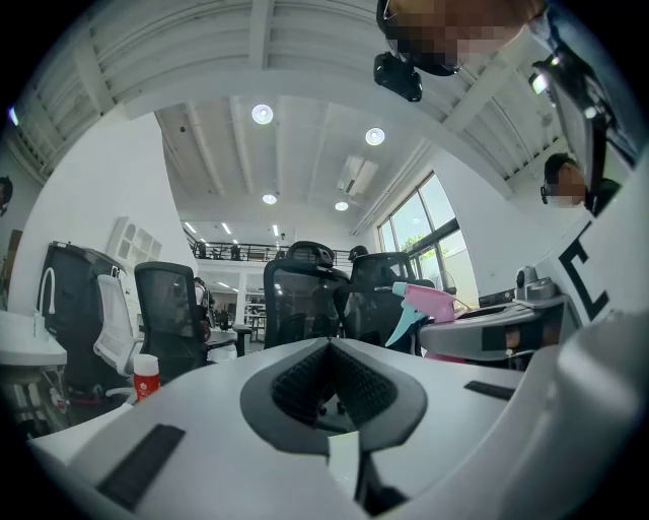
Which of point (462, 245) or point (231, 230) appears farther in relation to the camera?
point (231, 230)

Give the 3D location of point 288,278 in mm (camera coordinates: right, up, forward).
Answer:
(-167, -79, 670)

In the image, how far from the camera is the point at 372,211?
5.072m

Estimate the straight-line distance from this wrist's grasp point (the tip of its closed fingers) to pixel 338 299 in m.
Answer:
0.685

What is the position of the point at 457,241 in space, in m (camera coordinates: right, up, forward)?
(3.106, 0.469, 2.946)

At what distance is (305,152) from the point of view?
163.34 inches

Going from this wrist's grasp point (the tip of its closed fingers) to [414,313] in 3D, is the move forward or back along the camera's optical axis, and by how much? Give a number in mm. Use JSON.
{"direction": "forward", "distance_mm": 46}

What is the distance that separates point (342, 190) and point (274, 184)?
2.582 metres

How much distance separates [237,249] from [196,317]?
5526 mm

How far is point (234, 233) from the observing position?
5.499m

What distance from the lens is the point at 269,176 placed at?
5.000m

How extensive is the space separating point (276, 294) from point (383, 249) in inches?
220.65

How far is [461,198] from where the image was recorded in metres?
2.488

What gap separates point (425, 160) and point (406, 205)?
5.186ft

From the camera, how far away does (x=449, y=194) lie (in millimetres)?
2779

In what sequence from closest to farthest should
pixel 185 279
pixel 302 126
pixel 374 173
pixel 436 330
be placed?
1. pixel 436 330
2. pixel 185 279
3. pixel 302 126
4. pixel 374 173

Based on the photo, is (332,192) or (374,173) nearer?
(374,173)

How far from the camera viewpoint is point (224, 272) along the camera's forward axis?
4.728 m

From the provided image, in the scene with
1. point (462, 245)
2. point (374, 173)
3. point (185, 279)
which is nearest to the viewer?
point (185, 279)

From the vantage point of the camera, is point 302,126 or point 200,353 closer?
point 200,353

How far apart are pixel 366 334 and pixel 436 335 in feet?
2.497

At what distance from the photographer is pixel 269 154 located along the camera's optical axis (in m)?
4.272

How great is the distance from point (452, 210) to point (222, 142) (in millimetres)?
6841

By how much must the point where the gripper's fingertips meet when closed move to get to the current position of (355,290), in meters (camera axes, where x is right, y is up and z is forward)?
(0.138, -0.094, 0.630)

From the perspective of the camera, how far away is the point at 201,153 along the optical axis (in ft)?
11.748

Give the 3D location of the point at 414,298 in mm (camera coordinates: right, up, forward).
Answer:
(96, -40, 152)

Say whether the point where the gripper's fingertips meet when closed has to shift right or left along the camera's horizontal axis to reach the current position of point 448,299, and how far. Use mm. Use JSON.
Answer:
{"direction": "right", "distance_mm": 118}
